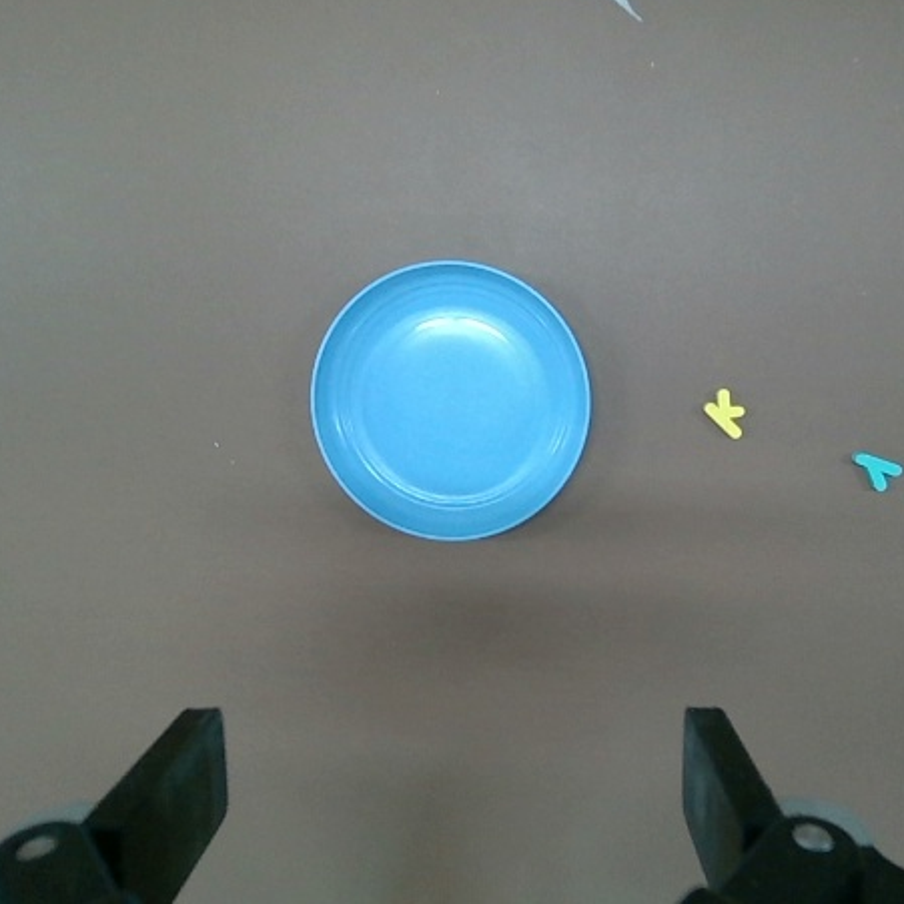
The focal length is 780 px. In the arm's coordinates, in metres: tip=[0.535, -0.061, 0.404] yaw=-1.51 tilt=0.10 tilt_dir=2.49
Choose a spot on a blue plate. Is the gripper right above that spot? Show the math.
Blue plate: at (452, 403)
Where the gripper would land: (526, 427)
Offset right in the image ≈ -0.054 m
Offset up in the image ≈ 0.017 m
Image right, in the arm's axes = (cos(yaw), sin(yaw)) = (cos(-1.51), sin(-1.51)) = (0.061, -0.998)
Image up, in the arm's axes = (-sin(yaw), cos(yaw)) = (0.998, 0.061)
Move = offset right · image right + offset up · image up = -0.054 · (0.061, -0.998) + 0.017 · (0.998, 0.061) = (0.014, 0.055) m
New position = tip + move = (0.535, -0.061) + (0.014, 0.055) = (0.549, -0.006) m
Distance to move = √(0.014² + 0.055²) = 0.057 m
Lined up (within 0.02 m)? 0.057 ≥ 0.02, so no
